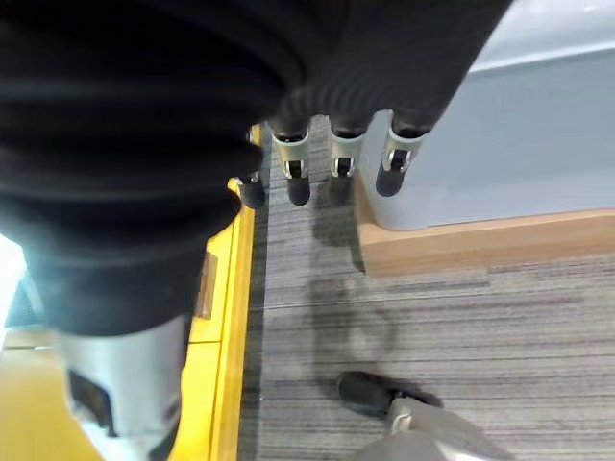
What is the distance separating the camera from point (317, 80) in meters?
0.08

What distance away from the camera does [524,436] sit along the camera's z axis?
0.52m

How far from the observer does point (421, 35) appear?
0.236ft

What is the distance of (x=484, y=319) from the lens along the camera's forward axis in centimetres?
57.6

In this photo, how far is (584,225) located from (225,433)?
59.4 centimetres

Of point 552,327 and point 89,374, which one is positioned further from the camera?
point 552,327

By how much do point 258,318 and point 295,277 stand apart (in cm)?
12.5

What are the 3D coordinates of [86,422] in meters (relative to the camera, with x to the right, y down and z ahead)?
(-0.049, 0.042, 0.072)

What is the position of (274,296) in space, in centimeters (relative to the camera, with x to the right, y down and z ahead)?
(-4.2, 11.6, 68.7)

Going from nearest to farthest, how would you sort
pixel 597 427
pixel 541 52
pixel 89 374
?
pixel 89 374
pixel 541 52
pixel 597 427

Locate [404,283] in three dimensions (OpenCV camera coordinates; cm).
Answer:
(23.3, 8.1, 63.7)

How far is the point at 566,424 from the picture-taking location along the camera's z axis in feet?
1.66

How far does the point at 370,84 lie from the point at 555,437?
0.70 meters

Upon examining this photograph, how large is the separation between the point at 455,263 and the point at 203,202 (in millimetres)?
619

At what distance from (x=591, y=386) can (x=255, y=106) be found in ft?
2.43

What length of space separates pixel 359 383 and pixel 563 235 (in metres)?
0.44

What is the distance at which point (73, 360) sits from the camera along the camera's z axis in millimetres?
63

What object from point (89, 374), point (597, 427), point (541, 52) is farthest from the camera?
point (597, 427)

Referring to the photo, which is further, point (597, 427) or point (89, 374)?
point (597, 427)

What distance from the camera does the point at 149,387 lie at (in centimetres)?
6.9

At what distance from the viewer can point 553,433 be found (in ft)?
1.67

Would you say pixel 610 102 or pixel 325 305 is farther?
pixel 325 305

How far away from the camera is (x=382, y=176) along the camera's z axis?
0.19 m
